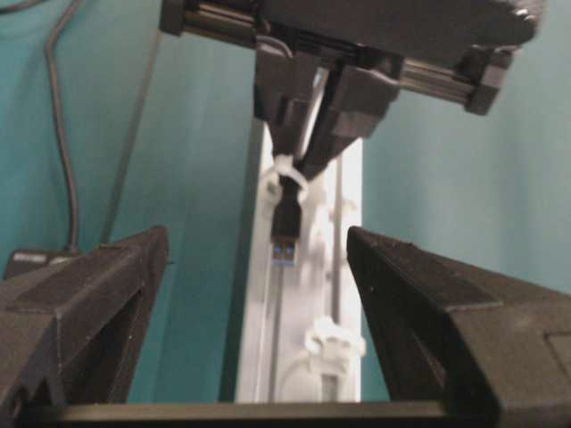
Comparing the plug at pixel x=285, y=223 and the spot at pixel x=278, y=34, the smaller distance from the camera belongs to the spot at pixel x=278, y=34.
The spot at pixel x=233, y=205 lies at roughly three hundred fifty-two millimetres from the camera.
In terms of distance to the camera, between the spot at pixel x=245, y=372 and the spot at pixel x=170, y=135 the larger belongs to the spot at pixel x=170, y=135.
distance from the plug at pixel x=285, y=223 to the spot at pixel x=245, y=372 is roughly seventy-eight millimetres
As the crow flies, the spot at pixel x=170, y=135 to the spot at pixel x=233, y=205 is sixty-eight millimetres.
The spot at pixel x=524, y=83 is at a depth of four hundred four millimetres.
